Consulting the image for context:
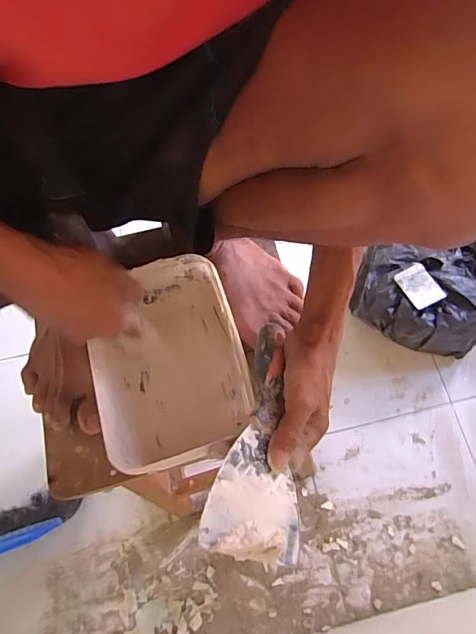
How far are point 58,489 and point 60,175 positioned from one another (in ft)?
1.055

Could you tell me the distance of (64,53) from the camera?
0.234 meters

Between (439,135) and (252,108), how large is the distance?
119 millimetres

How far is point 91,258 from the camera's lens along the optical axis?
1.114ft

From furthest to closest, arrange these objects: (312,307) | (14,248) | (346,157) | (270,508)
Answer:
(312,307) > (270,508) > (14,248) > (346,157)

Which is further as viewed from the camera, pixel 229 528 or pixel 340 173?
pixel 229 528

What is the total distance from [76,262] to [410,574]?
106.1cm

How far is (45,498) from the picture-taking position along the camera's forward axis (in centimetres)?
115.4

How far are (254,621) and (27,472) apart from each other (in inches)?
26.50

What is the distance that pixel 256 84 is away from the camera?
0.238m

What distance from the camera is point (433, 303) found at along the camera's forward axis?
103.8 cm

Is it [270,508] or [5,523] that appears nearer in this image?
[270,508]

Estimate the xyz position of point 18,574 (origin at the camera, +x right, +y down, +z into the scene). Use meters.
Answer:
(-0.511, 0.606, 1.115)

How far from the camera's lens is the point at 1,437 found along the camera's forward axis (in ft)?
4.093

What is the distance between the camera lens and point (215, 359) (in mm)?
508

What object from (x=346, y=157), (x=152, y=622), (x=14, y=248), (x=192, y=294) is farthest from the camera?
(x=152, y=622)

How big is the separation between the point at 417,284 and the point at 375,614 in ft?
2.521

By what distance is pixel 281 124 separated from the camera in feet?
0.716

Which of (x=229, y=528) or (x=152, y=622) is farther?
(x=152, y=622)

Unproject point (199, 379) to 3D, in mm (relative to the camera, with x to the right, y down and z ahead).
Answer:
(-42, 69, 504)

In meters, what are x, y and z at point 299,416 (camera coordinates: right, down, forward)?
(0.051, 0.081, 0.362)

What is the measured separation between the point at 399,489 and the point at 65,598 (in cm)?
82.5

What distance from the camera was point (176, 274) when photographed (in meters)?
0.486
